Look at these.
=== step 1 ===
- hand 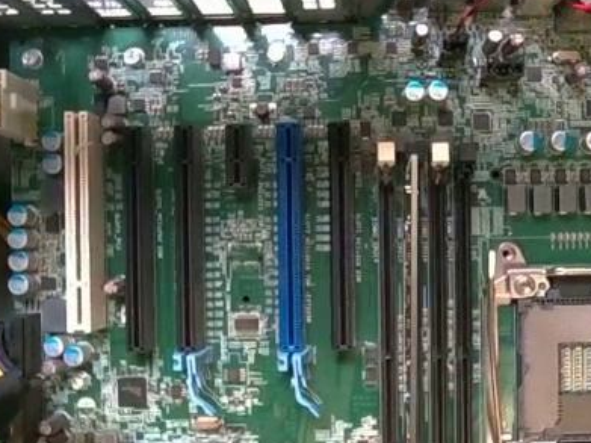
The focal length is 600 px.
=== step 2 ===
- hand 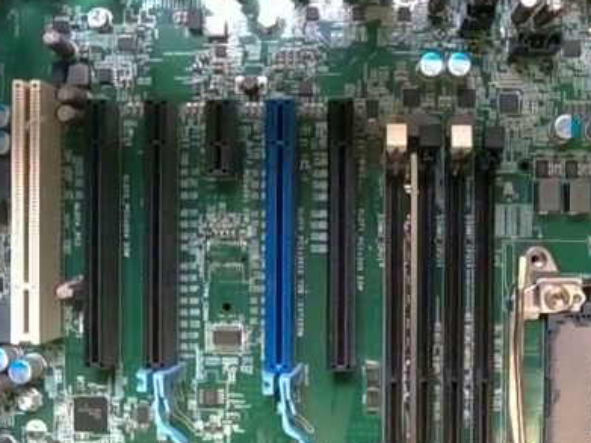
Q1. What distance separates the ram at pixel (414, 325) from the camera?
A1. 20.0 cm

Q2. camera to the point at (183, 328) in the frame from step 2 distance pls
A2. 21.1 cm

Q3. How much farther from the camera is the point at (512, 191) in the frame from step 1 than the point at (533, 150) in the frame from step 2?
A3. 3.2 cm

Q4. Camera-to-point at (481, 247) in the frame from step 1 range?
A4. 23.6 cm

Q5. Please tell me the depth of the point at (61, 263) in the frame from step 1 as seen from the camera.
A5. 25.6 cm

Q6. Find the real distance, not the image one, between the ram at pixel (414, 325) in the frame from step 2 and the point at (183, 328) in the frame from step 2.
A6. 8.0 cm

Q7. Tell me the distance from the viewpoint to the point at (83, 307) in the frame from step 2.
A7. 20.7 cm

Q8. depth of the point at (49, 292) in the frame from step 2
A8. 20.7 cm

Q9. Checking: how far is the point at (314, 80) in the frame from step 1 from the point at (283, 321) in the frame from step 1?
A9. 9.8 cm

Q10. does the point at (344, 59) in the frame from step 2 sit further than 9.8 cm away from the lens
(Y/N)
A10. Y

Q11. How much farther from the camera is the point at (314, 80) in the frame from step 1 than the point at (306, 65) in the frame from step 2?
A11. 3.8 cm

